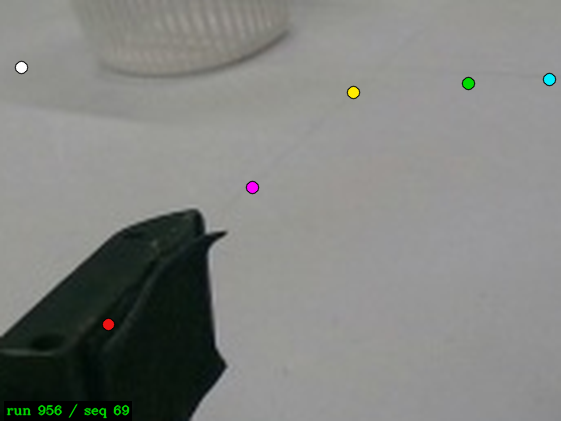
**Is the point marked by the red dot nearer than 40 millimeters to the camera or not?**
Nope

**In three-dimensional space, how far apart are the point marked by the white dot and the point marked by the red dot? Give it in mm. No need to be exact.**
458 millimeters

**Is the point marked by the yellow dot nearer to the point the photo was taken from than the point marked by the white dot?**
Yep

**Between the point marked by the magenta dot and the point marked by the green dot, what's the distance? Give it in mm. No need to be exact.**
118 millimeters

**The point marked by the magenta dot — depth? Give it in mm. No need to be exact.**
294 millimeters

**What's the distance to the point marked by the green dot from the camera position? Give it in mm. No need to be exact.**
330 millimeters

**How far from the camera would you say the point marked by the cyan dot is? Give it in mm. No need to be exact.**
316 millimeters

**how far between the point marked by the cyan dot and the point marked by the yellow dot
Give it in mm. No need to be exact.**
94 millimeters

